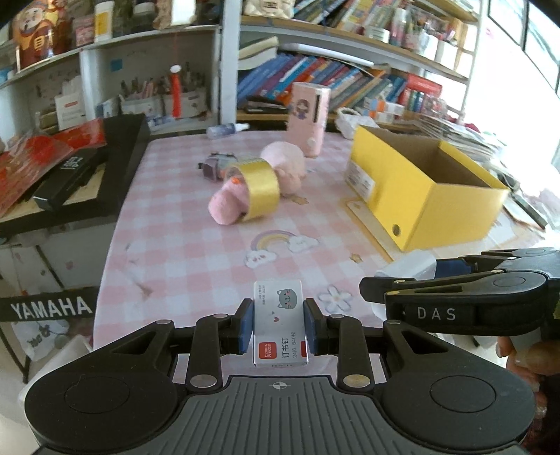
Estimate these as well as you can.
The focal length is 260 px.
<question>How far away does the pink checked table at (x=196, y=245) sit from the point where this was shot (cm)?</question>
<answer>33.4</answer>
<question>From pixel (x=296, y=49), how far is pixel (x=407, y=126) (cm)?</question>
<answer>52.6</answer>
